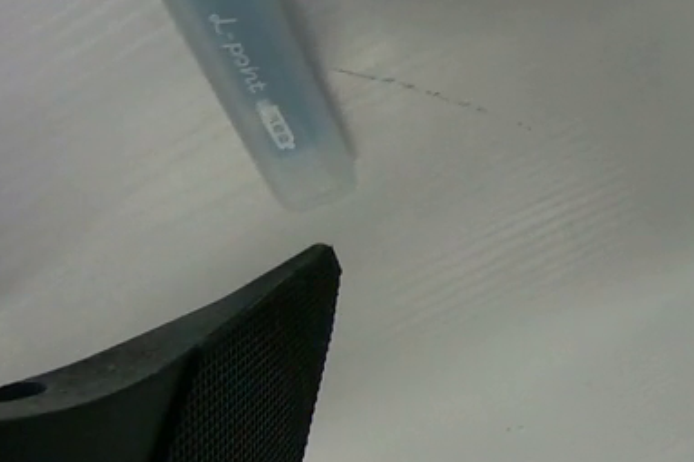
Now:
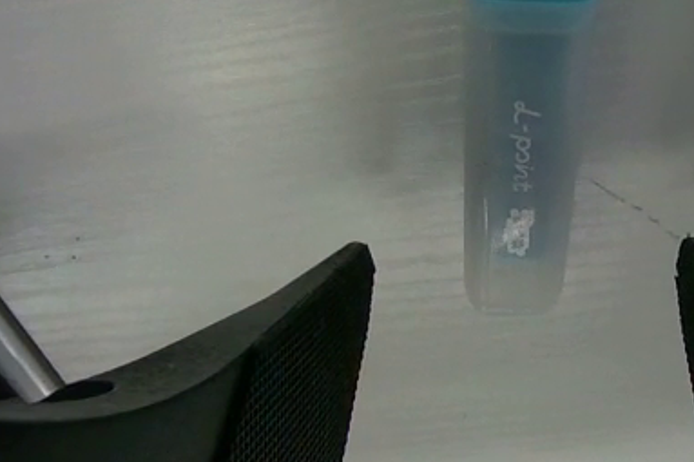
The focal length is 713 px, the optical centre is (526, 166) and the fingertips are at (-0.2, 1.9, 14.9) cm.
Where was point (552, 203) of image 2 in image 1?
[294, 93]
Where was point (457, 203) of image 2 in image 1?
[229, 126]
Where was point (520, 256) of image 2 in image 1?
[293, 149]
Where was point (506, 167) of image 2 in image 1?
[234, 74]
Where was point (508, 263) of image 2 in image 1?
[289, 160]
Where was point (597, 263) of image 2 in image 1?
[384, 139]
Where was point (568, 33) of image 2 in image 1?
out of view
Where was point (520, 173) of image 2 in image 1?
[249, 75]
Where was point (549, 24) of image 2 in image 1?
out of view
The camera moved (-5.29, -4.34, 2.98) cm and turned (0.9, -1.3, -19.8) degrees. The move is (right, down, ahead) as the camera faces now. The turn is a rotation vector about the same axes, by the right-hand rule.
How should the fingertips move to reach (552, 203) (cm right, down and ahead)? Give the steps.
Same point in image 1: (294, 93)
Lens distortion: small
Corrected for the turn = (294, 93) rotated by (-0.9, 1.3, 19.8) degrees = (348, 34)
Parallax in x = 348 - 552 = -204 px
Pixels from centre = 348 - 526 = -178 px
Depth = (focal length * move right - pixels from centre * move ahead) / parallax = (713 * (-5.29) - (-178) * 2.98) / (-204) = (-3771.77 - (-530.44)) / (-204) = -3241.33 / (-204) = 15.9 cm
Right of the camera = (x - centre x) * depth / focal length = (552 - 526) * 15.9 / 713 = 0.6 cm
Down from the camera = (y - centre y) * depth / focal length = (203 - 166) * 15.9 / 713 = 0.8 cm
From the fingertips = (right, down, depth) - fingertips = (0.6, 0.8, 15.9) - (-0.2, 1.9, 14.9) = (0.8, -1.1, 1.0) cm
Would closing now pinch that exact spot? maybe
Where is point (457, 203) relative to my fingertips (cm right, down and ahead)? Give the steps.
Same point in image 1: (229, 126)
Lens distortion: small
Corrected for the turn = (229, 126) rotated by (-0.9, 1.3, 19.8) degrees = (277, 43)
Parallax in x = 277 - 457 = -180 px
Pixels from centre = 277 - 526 = -249 px
Depth = (focal length * move right - pixels from centre * move ahead) / parallax = (713 * (-5.29) - (-249) * 2.98) / (-180) = (-3771.77 - (-742.02)) / (-180) = -3029.75 / (-180) = 16.8 cm
Right of the camera = (x - centre x) * depth / focal length = (457 - 526) * 16.8 / 713 = -1.6 cm
Down from the camera = (y - centre y) * depth / focal length = (203 - 166) * 16.8 / 713 = 0.9 cm
From the fingertips = (right, down, depth) - fingertips = (-1.6, 0.9, 16.8) - (-0.2, 1.9, 14.9) = (-1.4, -1.0, 1.9) cm
Would closing now pinch that exact spot? no
